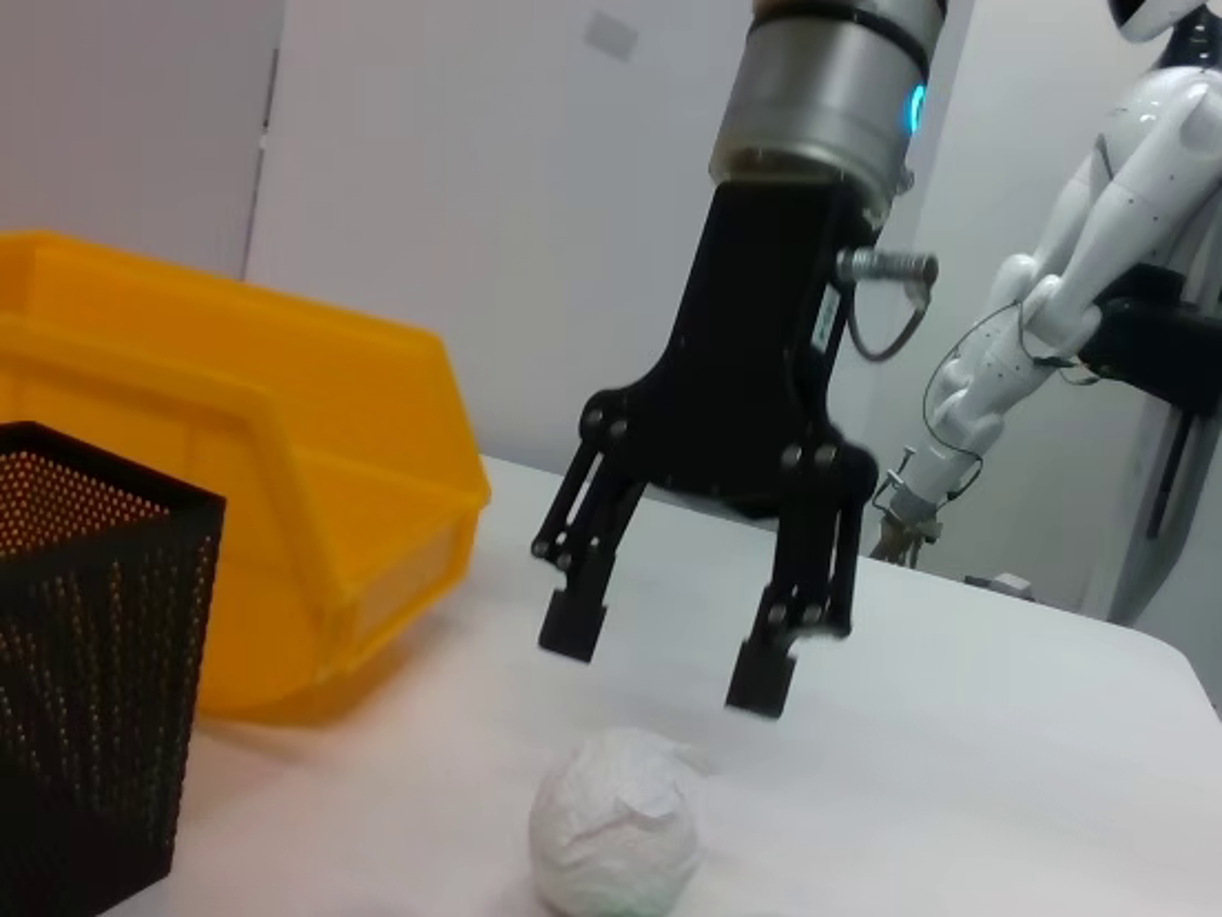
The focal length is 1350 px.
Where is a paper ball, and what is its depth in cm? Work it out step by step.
Pixel: (616, 822)
Edge pixels: (530, 821), (696, 821)
Size in the image = 696 - 530 = 166 px
Real size ~ 4.6 cm
Distance from the camera = focal length * real size / size in the image = 1350 * 4.6 / 166 = 37.4 cm
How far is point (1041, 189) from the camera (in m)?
2.512
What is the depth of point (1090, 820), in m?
0.530
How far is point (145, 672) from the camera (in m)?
0.337
